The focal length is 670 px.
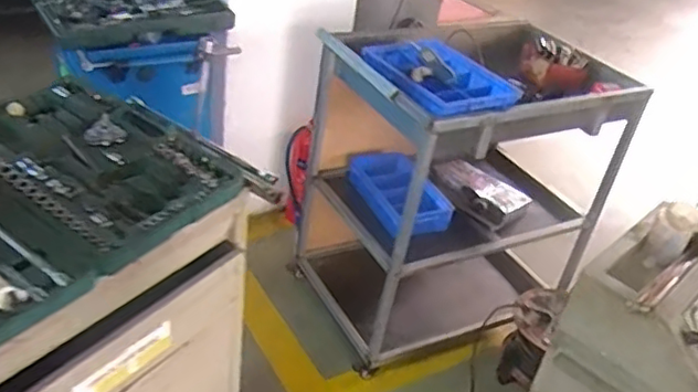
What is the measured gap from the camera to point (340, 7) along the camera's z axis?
2.660 m

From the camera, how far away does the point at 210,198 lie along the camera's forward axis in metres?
1.280

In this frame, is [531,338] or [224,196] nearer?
[224,196]

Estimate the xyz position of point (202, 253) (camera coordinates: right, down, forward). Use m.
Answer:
(-0.301, 0.117, 1.370)

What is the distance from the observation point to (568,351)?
4.582 ft

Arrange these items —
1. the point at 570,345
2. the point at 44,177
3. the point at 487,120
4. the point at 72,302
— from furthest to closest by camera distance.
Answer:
the point at 487,120 > the point at 570,345 > the point at 44,177 > the point at 72,302

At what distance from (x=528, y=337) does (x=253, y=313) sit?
3.038ft

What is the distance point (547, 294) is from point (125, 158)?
65.31 inches

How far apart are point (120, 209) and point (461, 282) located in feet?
5.145

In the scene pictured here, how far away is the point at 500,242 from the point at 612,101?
0.547 metres

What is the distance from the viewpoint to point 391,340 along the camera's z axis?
7.984ft

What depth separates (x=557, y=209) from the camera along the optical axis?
235.4 cm

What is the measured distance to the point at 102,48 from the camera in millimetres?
2012

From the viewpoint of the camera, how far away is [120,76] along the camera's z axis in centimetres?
202.6

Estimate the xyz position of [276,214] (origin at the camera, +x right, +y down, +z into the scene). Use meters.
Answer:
(-0.312, 0.078, 2.870)

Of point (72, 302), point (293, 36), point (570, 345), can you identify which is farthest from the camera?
point (293, 36)

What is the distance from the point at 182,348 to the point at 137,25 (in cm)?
116.6

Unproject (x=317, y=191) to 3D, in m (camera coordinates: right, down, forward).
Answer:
(-0.118, -0.018, 2.480)

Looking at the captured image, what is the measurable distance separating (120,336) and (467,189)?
1457 millimetres

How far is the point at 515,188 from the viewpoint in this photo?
7.889 feet

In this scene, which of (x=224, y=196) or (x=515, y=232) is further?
(x=515, y=232)

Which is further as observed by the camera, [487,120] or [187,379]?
[487,120]

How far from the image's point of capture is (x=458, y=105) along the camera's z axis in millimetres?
1720
